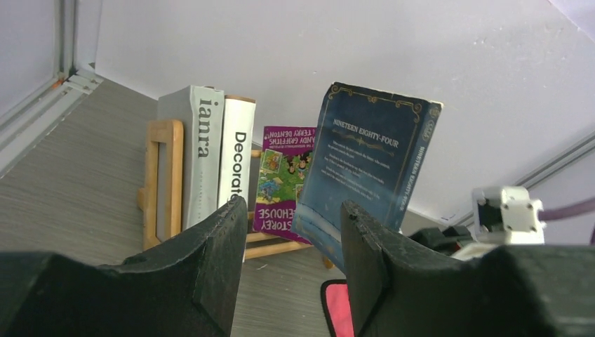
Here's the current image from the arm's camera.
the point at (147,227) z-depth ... 0.442 m
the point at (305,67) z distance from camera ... 0.661 m
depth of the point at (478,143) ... 0.792 m
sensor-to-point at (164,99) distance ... 0.418 m
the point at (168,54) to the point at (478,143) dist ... 0.788 m
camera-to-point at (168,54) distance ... 0.648 m
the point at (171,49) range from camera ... 0.640 m
